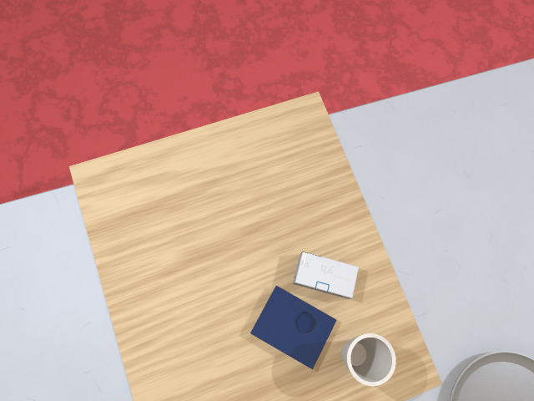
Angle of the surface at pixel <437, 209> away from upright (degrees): 90 deg
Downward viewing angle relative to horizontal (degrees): 75 deg
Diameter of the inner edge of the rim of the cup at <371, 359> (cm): 4.8 cm
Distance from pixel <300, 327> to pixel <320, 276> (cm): 7.0 cm
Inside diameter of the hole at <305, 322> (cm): 2.7 cm
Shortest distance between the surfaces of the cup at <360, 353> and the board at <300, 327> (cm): 2.2 cm
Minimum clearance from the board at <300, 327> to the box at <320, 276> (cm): 1.3 cm
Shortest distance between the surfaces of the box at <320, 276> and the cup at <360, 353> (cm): 4.6 cm
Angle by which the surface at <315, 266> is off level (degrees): 0 deg
